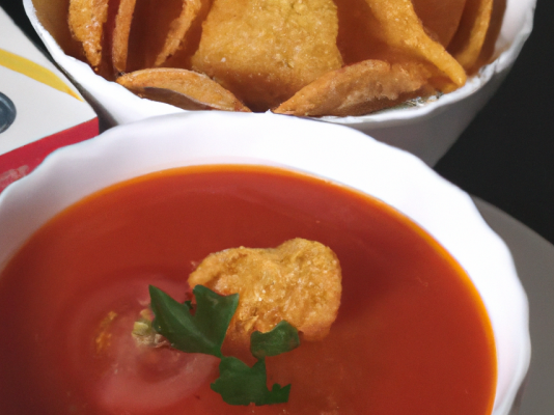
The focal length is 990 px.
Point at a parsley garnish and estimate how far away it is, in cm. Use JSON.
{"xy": [213, 337], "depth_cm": 19.8}
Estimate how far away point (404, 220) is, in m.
0.231
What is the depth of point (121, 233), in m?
0.223
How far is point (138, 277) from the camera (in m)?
0.215
